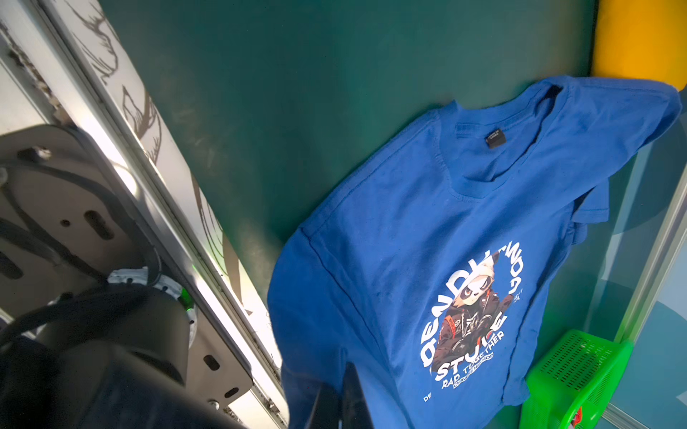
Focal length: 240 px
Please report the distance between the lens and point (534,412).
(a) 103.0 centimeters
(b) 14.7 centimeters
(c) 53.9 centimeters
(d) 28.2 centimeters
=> c
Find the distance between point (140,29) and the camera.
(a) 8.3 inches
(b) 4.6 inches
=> b
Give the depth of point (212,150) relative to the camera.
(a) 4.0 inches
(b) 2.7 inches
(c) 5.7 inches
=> c
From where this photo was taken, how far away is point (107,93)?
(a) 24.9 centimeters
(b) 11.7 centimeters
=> b
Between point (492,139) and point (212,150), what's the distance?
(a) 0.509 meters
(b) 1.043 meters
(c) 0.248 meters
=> c
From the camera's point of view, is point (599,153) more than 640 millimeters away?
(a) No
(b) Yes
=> a
